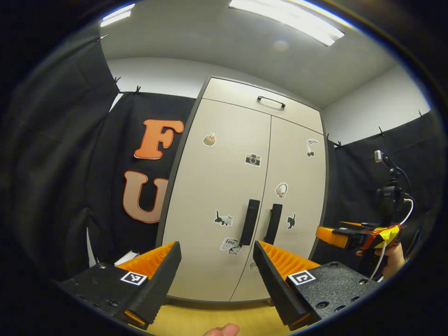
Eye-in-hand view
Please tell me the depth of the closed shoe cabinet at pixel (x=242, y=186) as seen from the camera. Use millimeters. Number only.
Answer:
422
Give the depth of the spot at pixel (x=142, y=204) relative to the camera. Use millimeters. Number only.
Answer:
765
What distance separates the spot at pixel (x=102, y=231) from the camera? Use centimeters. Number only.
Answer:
65.5
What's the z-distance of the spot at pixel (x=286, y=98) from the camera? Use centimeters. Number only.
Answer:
55.2
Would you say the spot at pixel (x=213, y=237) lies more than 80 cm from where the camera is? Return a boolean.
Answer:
false
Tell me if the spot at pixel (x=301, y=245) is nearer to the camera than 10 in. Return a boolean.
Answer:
false
